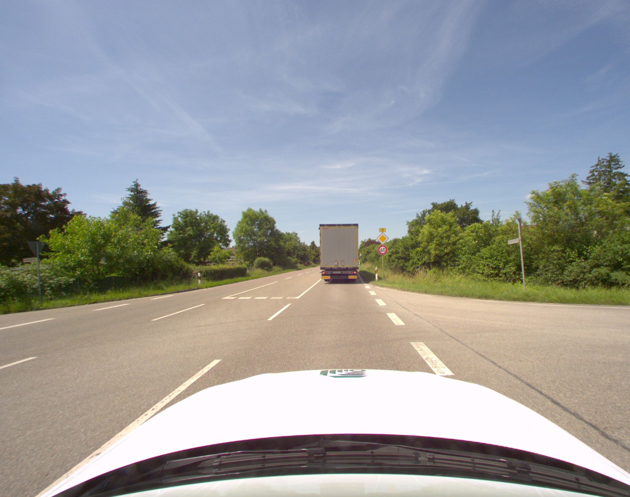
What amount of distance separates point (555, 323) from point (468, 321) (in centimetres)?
179

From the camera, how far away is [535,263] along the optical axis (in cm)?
1455

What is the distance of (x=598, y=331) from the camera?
16.6ft

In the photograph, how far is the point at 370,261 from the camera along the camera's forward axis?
1852 inches

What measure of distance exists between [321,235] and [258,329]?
12.3m

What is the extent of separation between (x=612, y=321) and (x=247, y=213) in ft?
154

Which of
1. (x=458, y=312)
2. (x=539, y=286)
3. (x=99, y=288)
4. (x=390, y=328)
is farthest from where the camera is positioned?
(x=99, y=288)

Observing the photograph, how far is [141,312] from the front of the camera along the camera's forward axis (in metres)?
9.58

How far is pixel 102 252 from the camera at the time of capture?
15996 mm

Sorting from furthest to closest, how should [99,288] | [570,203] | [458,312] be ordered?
[99,288] > [570,203] > [458,312]

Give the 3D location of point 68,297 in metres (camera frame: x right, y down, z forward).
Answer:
(-11.86, 2.39, 14.69)

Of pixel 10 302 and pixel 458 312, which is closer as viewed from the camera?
pixel 458 312

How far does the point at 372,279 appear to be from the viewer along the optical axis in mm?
19649

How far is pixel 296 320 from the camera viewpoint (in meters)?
7.47

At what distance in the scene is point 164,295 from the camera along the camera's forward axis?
15583 mm

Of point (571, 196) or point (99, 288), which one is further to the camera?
point (99, 288)

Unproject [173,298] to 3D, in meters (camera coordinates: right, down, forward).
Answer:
(-6.58, 2.35, 13.83)

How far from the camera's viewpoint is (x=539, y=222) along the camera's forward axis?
1321cm

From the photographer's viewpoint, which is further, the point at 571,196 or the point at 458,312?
the point at 571,196

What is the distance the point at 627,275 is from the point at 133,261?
2379 centimetres

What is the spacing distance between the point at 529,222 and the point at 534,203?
1.09 m

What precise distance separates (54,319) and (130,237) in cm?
961

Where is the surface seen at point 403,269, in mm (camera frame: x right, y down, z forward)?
(8715, 2058, 26735)
